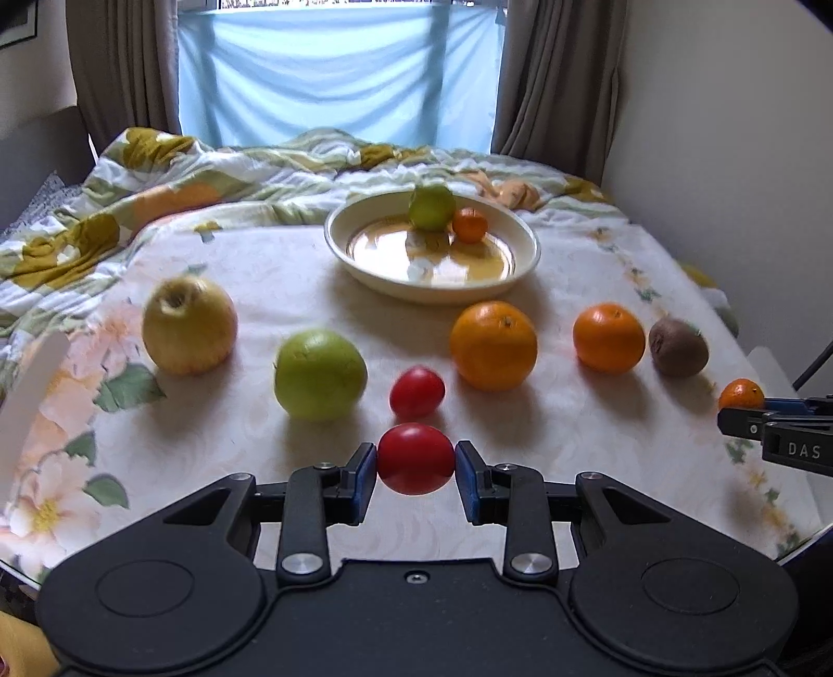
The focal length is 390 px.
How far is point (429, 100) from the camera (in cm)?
126.8
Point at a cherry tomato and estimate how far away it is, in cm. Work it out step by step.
Position in the image: (415, 459)
Endpoints: (415, 423), (415, 495)
Apparent span = 495 − 423 = 72 px
Physical span ≈ 2.6 cm
Depth = focal length × physical span / apparent span = 390 × 2.6 / 72 = 14.1 cm
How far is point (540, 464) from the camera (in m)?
0.215
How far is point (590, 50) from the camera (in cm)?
94.2
